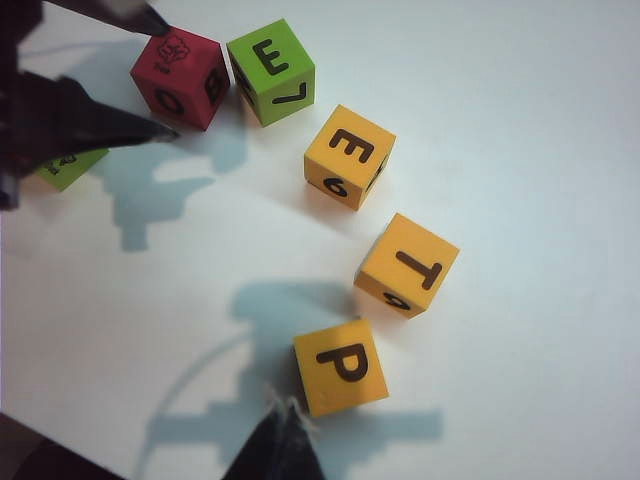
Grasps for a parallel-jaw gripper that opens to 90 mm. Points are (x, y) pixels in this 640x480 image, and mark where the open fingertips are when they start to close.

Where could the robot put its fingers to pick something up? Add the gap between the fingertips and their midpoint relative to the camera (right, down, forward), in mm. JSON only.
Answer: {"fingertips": [[359, 243], [445, 296]], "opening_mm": 73, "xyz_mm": [56, 23, 336]}

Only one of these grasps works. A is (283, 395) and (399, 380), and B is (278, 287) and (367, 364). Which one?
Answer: A

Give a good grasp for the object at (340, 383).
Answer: [[285, 380], [386, 354]]

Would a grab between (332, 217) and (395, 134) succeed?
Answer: Yes

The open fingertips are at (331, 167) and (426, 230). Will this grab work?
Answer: No

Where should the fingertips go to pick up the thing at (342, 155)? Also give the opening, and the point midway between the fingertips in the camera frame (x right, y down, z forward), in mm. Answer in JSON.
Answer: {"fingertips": [[307, 141], [387, 186]], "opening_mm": 73, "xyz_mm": [17, -59, 359]}

